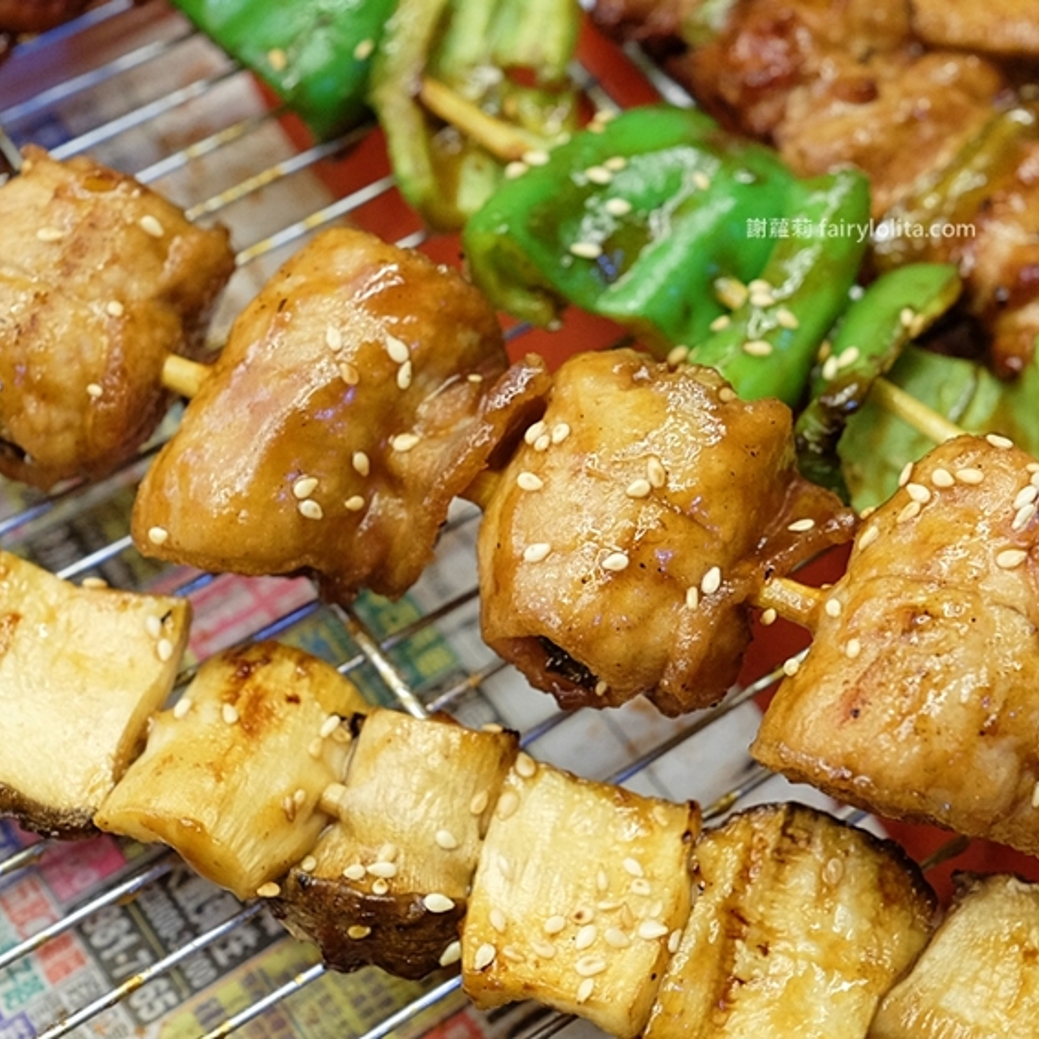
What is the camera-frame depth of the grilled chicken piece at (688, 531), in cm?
20.7
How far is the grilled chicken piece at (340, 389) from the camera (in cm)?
21.4
